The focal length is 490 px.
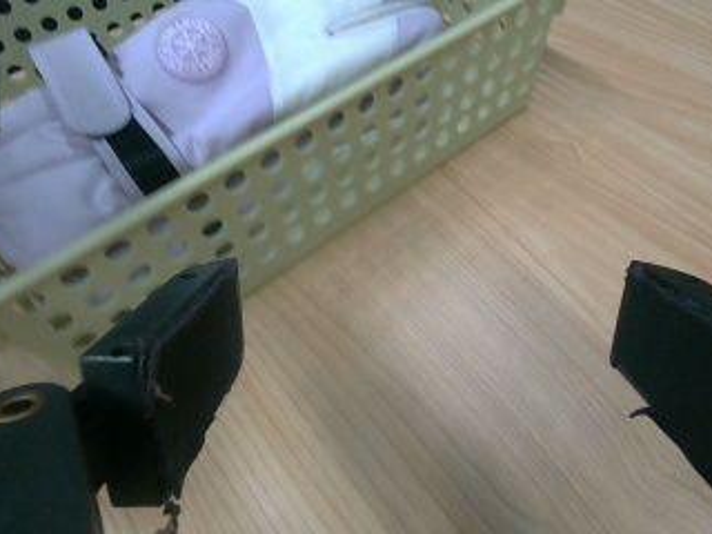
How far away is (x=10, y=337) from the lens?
0.157 meters

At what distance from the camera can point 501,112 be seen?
0.261 m

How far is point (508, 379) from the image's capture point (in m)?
0.195

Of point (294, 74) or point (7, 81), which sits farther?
point (7, 81)

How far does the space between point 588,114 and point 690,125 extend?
55mm

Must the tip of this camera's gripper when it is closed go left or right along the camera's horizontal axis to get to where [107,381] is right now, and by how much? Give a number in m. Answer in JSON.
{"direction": "left", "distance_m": 0.046}

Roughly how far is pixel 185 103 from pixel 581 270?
0.193 meters

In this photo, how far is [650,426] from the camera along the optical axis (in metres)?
0.179

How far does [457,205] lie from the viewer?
245mm

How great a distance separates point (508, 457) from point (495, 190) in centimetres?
13.3

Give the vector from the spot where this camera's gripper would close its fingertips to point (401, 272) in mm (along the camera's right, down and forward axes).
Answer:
(7, -4, 116)

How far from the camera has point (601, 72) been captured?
290 millimetres

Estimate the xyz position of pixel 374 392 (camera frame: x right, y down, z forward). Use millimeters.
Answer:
(8, 52, 198)

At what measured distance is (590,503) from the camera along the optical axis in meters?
0.168

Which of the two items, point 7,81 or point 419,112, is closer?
point 419,112

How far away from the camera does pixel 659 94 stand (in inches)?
10.82

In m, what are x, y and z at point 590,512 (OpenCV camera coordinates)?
(0.083, 0.087, 0.166)

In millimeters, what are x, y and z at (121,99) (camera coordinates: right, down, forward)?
(-98, -70, 206)

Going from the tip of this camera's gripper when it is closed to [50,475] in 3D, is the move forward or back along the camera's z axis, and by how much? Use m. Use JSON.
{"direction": "back", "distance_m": 0.061}

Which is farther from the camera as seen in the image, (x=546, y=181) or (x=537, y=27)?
(x=546, y=181)

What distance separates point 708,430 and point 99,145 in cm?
21.4

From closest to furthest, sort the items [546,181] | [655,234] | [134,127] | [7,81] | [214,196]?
[214,196]
[134,127]
[655,234]
[546,181]
[7,81]

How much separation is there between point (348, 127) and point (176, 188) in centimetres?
6.9

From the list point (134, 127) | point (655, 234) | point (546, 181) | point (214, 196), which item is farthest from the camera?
point (546, 181)

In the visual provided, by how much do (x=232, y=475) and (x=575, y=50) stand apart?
312 millimetres

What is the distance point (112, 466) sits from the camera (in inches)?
2.62

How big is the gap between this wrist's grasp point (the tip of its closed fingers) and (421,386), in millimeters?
97
